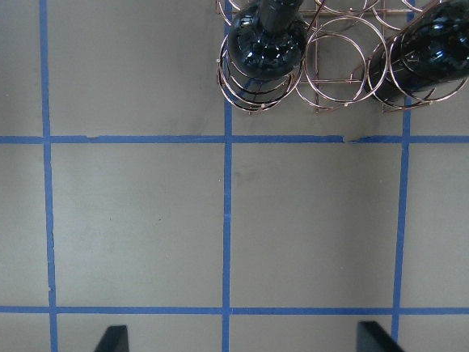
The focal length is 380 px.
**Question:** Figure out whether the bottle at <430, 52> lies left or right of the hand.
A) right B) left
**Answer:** A

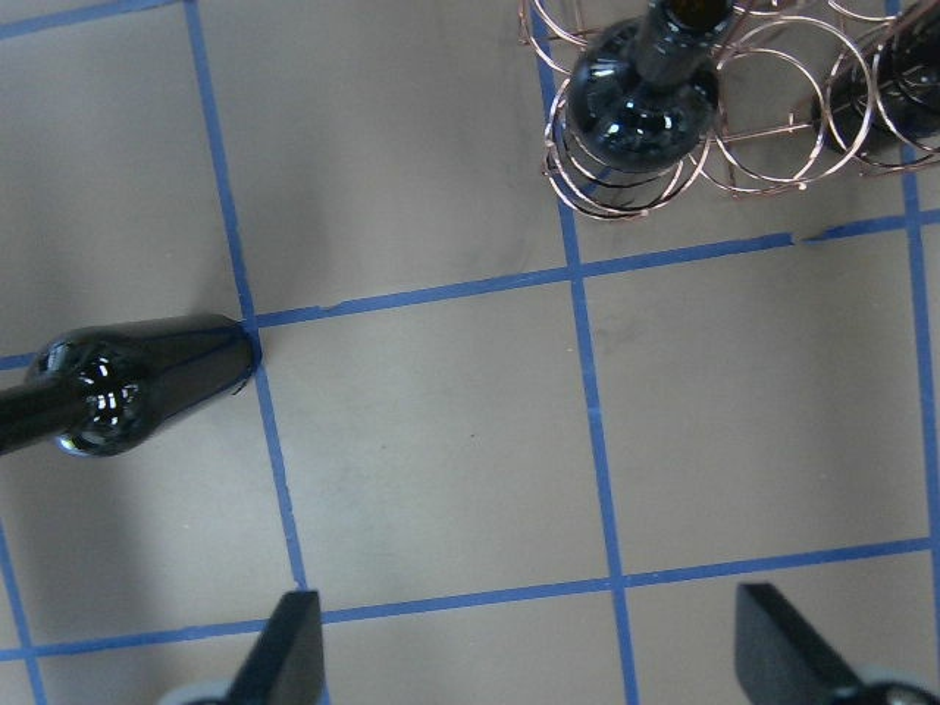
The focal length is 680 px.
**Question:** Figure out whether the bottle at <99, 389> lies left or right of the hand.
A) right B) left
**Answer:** B

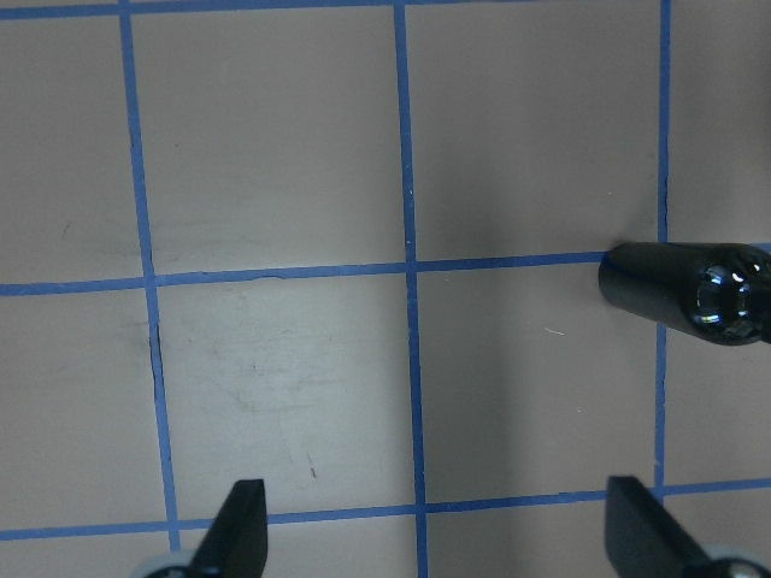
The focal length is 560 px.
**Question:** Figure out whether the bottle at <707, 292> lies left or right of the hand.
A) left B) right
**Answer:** B

